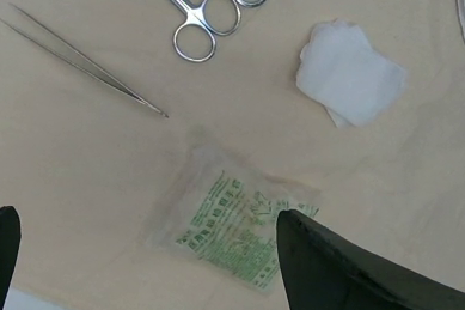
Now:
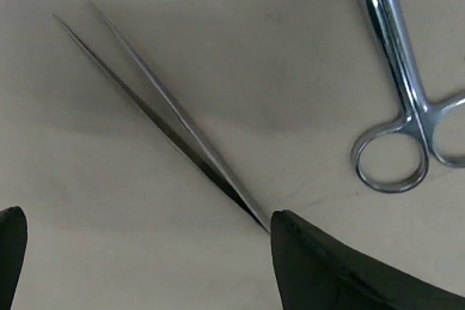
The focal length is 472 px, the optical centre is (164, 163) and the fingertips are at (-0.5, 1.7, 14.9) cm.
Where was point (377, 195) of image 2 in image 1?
[199, 66]
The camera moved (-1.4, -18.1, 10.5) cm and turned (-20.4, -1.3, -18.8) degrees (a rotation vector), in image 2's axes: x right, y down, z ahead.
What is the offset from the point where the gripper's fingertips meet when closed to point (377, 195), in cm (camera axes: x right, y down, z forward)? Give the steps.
Match in image 1: (199, 66)
Lens distortion: small
Corrected for the turn = (199, 66) rotated by (20.4, 1.3, 18.8) degrees = (280, -107)
Disparity in y = -107 - 195 = -302 px
Pixels from centre = -107 - 163 = -270 px
Depth = (focal length · move down - pixels from centre · move ahead) / disparity = (472 · (-18.1) - (-270) · 10.5) / (-302) = (-8543.2 - (-2835)) / (-302) = -5708.2 / (-302) = 18.9 cm
Right of the camera = (x - centre x) · depth / focal length = (377 - 164) · 18.9 / 472 = 8.5 cm
Down from the camera = (y - centre y) · depth / focal length = (195 - 163) · 18.9 / 472 = 1.3 cm
From the fingertips = (right, down, depth) - fingertips = (8.5, 1.3, 18.9) - (-0.5, 1.7, 14.9) = (9.0, -0.4, 4.0) cm
Between the fingers? no
